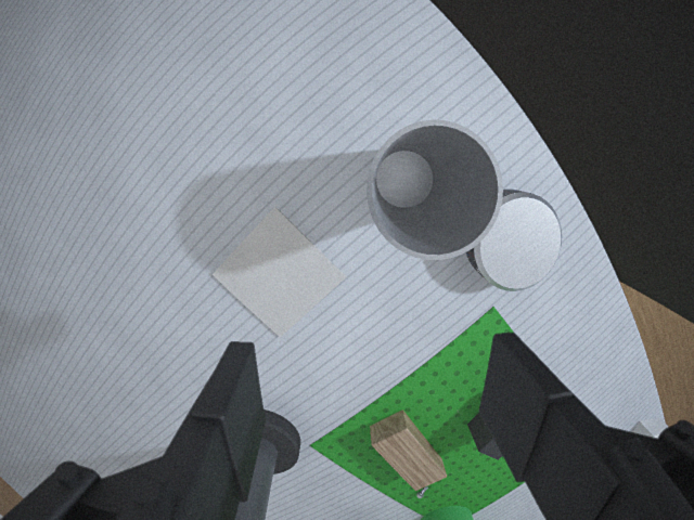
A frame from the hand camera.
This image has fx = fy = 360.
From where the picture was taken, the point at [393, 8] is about 25.1 cm away.
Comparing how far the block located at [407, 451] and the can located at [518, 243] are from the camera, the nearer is the can.
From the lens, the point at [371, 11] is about 25.2 cm away.
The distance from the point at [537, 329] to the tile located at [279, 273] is 26.3 cm.
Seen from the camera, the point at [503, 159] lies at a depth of 28.7 cm.
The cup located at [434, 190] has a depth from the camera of 28.3 cm.
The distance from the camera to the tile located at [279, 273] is 31.0 cm.
